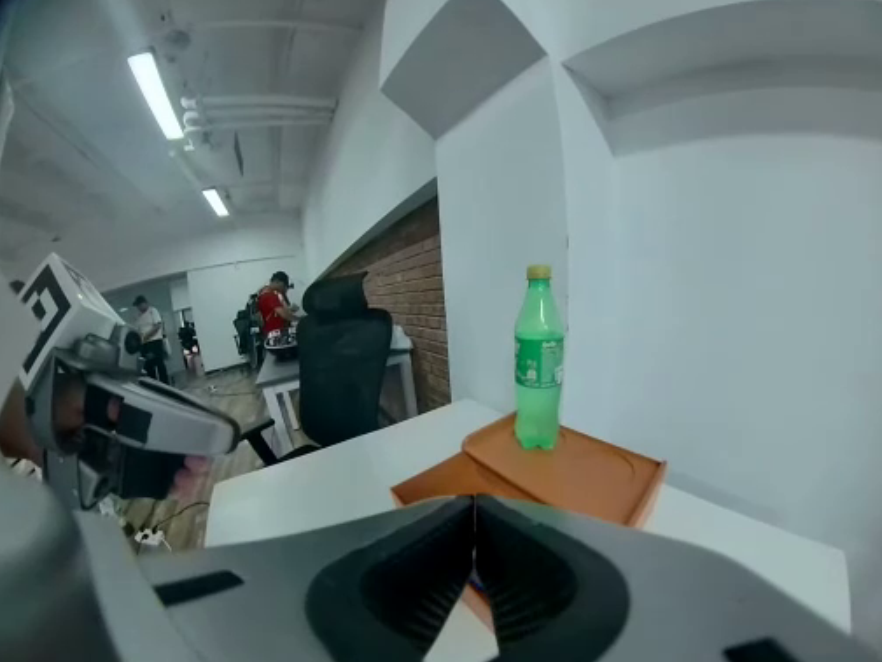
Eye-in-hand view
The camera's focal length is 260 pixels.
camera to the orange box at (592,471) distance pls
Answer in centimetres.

29.5 cm

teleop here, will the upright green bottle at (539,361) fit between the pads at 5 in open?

yep

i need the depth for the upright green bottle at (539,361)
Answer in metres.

0.303 m

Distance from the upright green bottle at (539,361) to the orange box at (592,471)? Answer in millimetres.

151 mm

